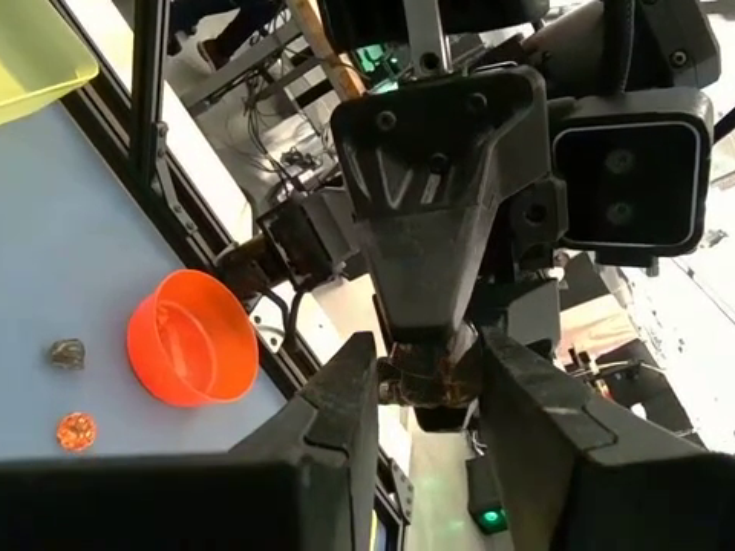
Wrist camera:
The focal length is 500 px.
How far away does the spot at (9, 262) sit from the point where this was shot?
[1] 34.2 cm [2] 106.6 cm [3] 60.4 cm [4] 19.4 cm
[1]
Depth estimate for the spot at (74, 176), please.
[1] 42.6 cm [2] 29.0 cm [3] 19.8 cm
[1]
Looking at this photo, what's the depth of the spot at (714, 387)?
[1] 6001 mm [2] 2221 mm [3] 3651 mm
[3]
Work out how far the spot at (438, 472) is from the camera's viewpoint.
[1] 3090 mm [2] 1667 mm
[1]
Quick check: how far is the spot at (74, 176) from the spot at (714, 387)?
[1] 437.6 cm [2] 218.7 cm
[1]
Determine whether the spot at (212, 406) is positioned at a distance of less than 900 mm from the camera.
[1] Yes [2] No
[1]
